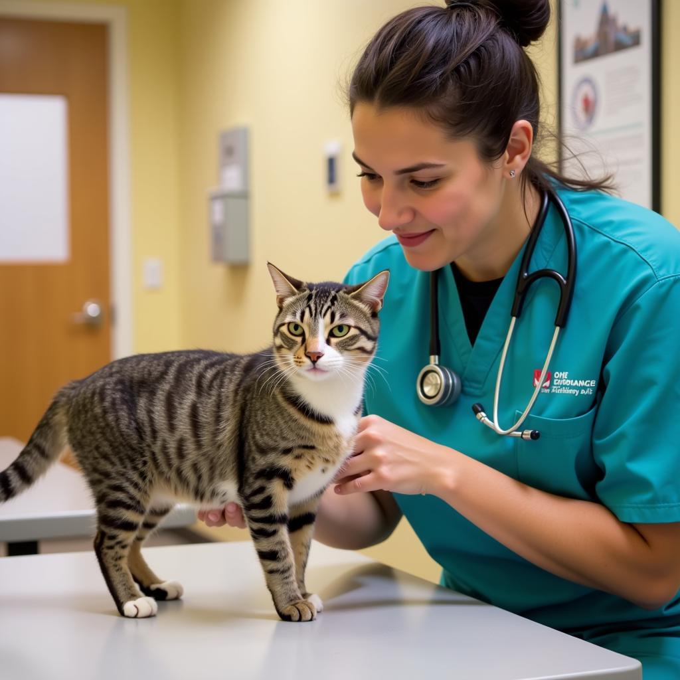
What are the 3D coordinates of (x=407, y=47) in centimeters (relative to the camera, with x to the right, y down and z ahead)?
(9, -40, 121)

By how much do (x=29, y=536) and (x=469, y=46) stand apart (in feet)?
3.65

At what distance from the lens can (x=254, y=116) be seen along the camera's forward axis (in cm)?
383

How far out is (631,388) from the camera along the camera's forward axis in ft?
3.86

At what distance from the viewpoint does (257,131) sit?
3.81 meters

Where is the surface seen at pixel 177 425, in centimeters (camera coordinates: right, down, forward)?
(-23, 12, 123)

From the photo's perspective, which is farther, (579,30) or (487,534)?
(579,30)

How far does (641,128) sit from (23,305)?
3306mm

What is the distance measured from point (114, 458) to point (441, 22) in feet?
2.48

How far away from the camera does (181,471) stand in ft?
4.05

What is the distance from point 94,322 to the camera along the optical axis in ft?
15.0

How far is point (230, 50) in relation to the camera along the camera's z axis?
13.3 ft

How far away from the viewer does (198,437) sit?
123 cm

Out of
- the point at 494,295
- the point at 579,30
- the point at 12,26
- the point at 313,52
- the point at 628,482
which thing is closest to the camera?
the point at 628,482

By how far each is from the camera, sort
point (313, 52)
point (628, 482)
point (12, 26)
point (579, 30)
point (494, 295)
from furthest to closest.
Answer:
point (12, 26)
point (313, 52)
point (579, 30)
point (494, 295)
point (628, 482)

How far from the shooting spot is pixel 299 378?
3.94ft

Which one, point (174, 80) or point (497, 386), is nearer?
point (497, 386)

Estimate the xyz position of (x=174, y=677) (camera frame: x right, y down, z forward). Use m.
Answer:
(-0.17, 0.34, 0.90)

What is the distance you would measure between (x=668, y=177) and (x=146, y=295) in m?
3.22

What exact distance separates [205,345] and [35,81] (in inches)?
61.1

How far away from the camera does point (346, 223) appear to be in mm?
3117

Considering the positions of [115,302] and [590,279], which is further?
[115,302]

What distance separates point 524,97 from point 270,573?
2.49 feet
